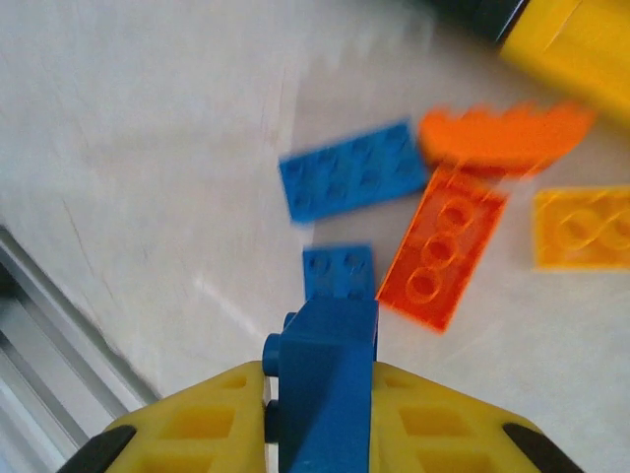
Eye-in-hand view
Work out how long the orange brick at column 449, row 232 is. 6.4cm
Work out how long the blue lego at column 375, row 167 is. 6.3cm
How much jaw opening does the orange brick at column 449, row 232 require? 3.1cm
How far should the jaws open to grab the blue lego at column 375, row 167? 3.2cm
